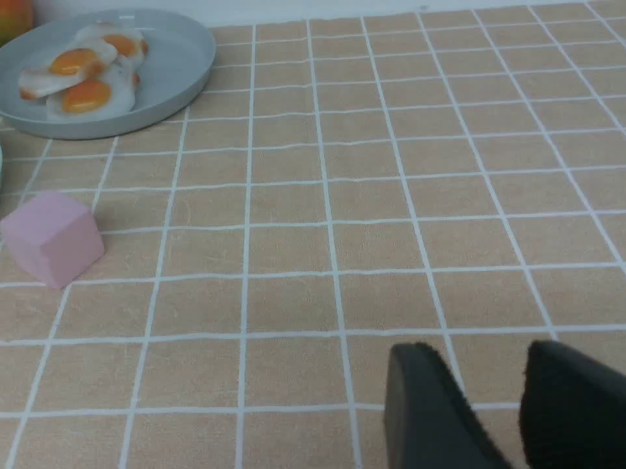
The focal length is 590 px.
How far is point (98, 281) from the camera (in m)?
0.321
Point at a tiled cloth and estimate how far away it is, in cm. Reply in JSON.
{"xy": [349, 212], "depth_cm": 34.4}
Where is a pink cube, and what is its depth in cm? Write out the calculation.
Pixel: (50, 233)
Edges: (28, 202), (81, 273)
Size in pixels = √((81 − 28)² + (273 − 202)²) = 89 px
Actual size ≈ 4.7 cm
Depth = focal length × actual size / size in pixels = 590 × 4.7 / 89 = 31.2 cm
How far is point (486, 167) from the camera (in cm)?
36.3
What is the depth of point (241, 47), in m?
0.510
